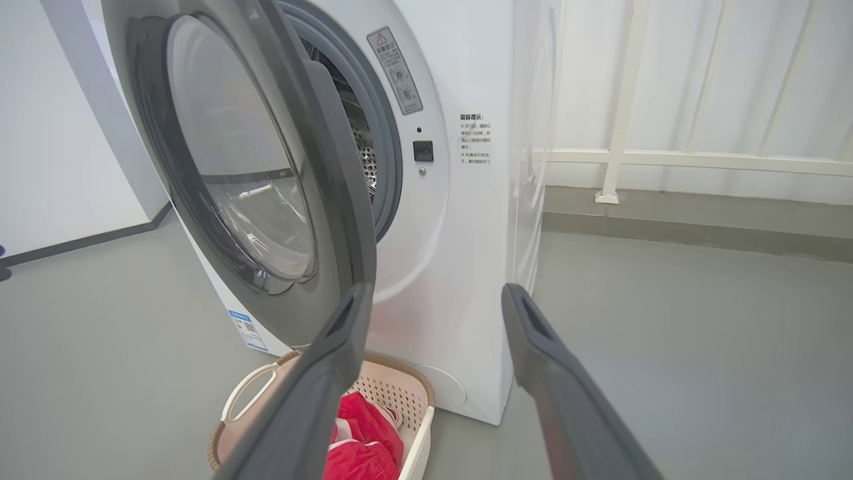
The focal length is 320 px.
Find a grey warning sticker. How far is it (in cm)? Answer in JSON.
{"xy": [395, 70], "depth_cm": 31.1}
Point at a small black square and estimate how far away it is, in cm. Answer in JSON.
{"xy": [422, 151], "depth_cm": 34.3}
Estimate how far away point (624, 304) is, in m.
0.758
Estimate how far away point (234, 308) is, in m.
0.649
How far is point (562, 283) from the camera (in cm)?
83.5
